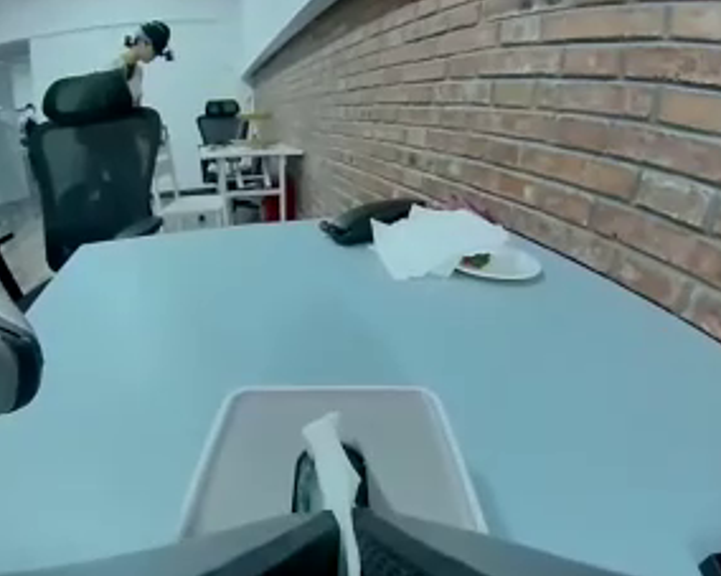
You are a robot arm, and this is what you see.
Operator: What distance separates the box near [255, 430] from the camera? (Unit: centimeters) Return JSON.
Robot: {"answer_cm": 18.0}
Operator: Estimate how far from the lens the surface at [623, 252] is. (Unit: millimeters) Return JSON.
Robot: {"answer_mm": 514}
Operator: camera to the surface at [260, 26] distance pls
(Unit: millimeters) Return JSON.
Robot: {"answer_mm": 2500}
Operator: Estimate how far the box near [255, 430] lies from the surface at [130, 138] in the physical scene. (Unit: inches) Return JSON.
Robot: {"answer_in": 51.8}
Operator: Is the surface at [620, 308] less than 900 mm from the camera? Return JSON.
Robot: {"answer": true}
